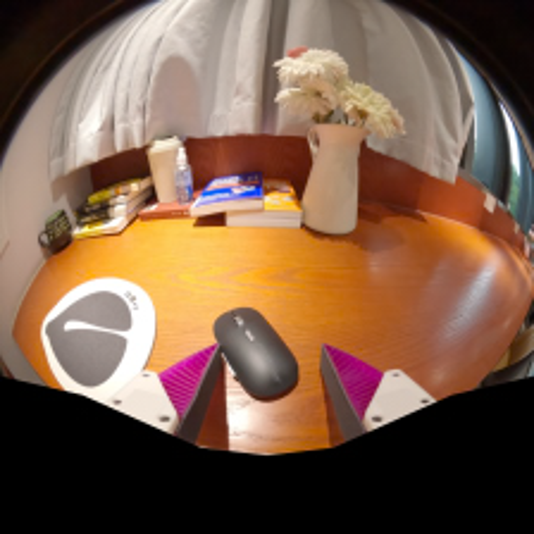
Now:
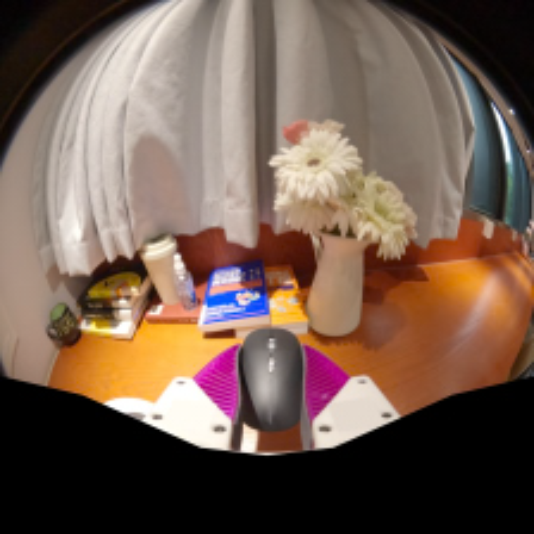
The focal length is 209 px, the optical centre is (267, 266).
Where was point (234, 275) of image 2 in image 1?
[233, 179]
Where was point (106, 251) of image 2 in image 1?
[116, 142]
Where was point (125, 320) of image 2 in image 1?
[118, 216]
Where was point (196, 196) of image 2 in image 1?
[207, 106]
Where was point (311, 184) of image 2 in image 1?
[304, 68]
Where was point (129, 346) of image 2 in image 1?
[117, 241]
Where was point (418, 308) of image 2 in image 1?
[416, 236]
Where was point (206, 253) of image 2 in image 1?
[208, 162]
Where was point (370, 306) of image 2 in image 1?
[367, 222]
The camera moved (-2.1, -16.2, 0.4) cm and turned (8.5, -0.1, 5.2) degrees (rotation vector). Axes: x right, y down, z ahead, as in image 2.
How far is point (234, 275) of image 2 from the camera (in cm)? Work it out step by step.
In image 1: (233, 179)
Lens distortion: too large to triangulate
Depth ≈ 52.6 cm
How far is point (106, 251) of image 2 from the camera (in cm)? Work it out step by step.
In image 1: (116, 142)
Lens distortion: too large to triangulate
Depth ≈ 32.6 cm
